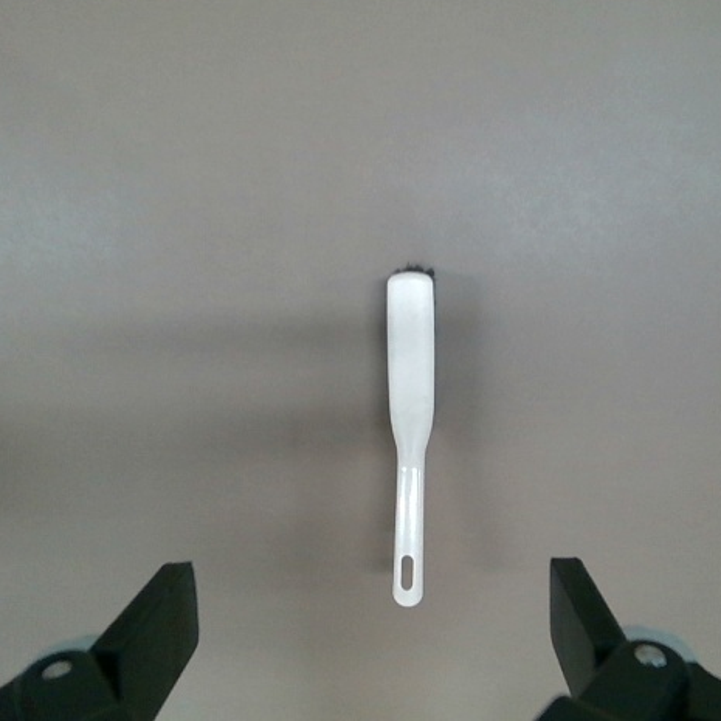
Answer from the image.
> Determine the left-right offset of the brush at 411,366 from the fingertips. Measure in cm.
1.3 centimetres right
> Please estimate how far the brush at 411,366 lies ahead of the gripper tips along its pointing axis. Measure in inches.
14.3 inches
